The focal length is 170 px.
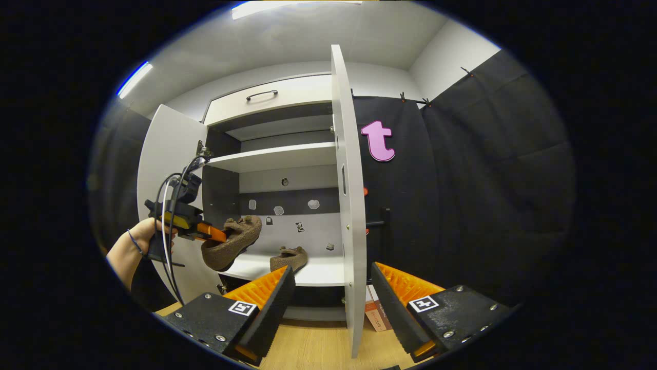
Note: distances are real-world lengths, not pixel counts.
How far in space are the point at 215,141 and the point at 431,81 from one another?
6.296 ft

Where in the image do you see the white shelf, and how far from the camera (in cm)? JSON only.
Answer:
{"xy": [323, 270], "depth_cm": 52.3}

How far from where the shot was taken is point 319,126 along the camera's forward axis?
689mm

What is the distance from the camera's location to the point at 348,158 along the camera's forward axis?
0.566 feet

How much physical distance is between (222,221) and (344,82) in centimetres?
69.3

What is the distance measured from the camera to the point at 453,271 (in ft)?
2.135

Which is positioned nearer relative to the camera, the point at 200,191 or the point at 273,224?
the point at 200,191

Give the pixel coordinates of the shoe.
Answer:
(232,246)

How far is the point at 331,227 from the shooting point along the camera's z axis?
0.718 metres

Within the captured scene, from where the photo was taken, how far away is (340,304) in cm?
50.6

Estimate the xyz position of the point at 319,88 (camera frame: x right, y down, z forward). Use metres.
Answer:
(-0.035, -0.404, 0.472)

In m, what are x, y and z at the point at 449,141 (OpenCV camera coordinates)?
(0.772, -0.349, 0.791)

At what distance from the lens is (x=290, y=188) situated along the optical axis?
0.734 metres

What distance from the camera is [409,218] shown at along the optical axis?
868 mm

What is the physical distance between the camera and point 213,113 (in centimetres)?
47.8

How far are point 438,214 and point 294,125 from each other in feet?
3.258

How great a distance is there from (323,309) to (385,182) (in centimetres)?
80.1

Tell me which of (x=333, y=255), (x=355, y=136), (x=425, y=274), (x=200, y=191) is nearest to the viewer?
(x=355, y=136)

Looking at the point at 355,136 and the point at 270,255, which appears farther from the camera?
the point at 270,255
